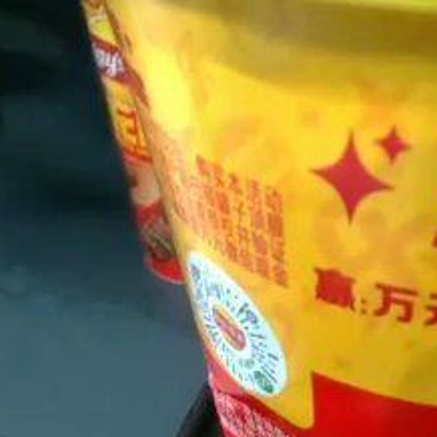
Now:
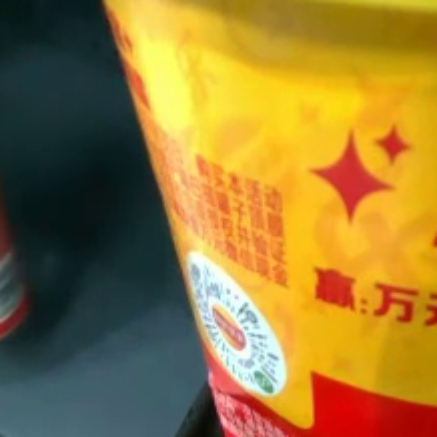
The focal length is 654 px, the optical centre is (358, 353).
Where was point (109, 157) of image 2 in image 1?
[105, 189]
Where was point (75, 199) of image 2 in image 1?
[73, 228]
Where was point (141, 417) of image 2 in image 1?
[138, 428]
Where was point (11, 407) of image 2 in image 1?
[15, 421]
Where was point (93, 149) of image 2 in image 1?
[89, 182]
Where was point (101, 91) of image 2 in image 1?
[96, 128]
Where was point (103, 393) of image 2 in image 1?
[102, 407]
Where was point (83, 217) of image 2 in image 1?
[81, 245]
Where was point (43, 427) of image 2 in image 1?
out of view
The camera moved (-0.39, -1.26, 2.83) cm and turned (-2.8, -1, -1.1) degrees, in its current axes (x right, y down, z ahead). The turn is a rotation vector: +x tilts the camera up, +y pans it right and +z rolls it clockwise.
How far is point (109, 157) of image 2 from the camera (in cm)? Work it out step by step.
Same point in image 1: (105, 189)
Lens distortion: small
Without the rotation = (105, 189) rotated by (2.8, 1, 1.1) degrees = (118, 151)
Disparity in x = 118 - 109 = 9 px, too small to triangulate
Depth: about 49.6 cm
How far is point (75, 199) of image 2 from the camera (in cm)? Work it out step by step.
Same point in image 1: (73, 228)
Lens distortion: small
Without the rotation = (73, 228) rotated by (2.8, 1, 1.1) degrees = (86, 190)
Disparity in x = 86 - 75 = 11 px
Pixels from centre = 86 - 358 = -272 px
Depth = (focal length * move right - pixels from centre * move ahead) / disparity = (654 * (-0.39) - (-272) * 2.83) / 11 = (-255.06 - (-769.76)) / 11 = 514.7 / 11 = 46.8 cm
